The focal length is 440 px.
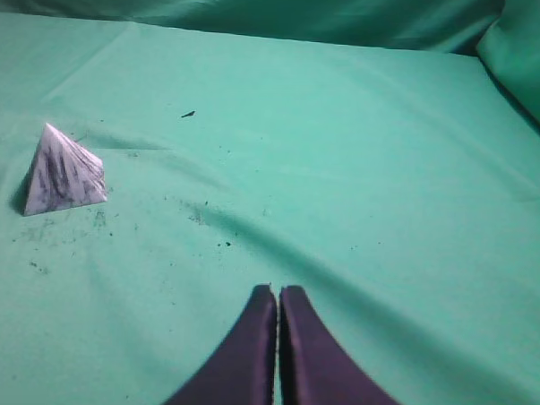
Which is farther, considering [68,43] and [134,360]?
[68,43]

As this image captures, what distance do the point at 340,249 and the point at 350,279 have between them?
0.087 ft

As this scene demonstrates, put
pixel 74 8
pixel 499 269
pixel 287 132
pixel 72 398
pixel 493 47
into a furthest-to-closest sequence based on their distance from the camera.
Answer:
pixel 74 8 → pixel 493 47 → pixel 287 132 → pixel 499 269 → pixel 72 398

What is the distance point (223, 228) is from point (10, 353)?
0.14m

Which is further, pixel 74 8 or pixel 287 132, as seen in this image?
pixel 74 8

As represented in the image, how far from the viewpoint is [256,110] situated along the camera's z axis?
460 mm

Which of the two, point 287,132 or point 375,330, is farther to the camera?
point 287,132

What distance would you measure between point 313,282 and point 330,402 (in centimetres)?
21.4

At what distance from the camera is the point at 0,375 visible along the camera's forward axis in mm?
230

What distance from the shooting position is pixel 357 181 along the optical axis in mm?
364

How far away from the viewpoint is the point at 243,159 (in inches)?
15.27

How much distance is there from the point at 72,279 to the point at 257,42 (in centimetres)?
45.0

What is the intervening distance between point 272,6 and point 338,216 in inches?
17.30

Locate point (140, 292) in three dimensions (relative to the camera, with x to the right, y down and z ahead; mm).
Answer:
(-79, 54, 272)

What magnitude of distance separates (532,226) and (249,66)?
1.213 feet

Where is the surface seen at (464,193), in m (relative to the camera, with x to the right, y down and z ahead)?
(0.157, -0.008, 0.353)

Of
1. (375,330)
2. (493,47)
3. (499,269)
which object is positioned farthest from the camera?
(493,47)

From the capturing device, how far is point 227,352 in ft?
0.27

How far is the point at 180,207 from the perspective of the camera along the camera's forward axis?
33.5cm

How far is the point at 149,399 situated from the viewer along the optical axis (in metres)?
0.22

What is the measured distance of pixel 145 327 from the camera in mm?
253

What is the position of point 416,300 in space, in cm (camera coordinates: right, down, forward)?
(8.9, 5.9, 26.9)

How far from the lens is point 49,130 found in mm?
324
